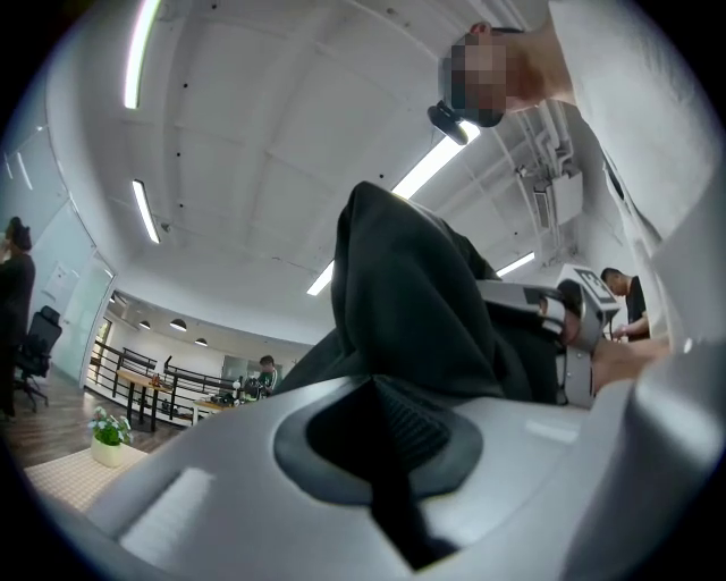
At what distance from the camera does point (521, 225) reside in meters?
2.477

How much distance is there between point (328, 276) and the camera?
2641 mm

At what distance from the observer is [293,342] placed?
3.596 m

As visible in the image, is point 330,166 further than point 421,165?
Yes

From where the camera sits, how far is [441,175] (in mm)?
2032

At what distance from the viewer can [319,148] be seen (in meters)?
1.790

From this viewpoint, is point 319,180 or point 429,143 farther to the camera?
point 319,180

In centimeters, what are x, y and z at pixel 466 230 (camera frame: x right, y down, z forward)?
(180.9, -106.6, 274.5)

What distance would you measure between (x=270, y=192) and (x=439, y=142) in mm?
2398

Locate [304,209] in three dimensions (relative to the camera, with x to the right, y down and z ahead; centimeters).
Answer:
(-101.5, -131.7, 255.3)

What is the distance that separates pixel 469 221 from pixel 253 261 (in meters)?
4.472

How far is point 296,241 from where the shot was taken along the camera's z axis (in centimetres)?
310.2

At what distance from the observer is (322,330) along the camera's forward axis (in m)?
4.141

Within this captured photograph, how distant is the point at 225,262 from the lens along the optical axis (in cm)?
328.6

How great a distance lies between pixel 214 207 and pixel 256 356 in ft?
20.235

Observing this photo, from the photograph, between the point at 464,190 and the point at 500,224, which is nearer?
the point at 464,190

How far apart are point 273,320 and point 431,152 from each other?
157.30 inches
